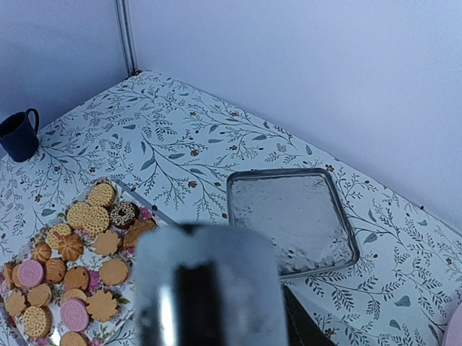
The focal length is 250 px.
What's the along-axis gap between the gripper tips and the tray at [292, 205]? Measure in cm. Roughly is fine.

Approximately 26 cm

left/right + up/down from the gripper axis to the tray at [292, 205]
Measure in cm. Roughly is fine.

Right by 10 cm; down by 12 cm

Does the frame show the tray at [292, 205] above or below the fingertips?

Above

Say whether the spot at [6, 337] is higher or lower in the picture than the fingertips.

Lower

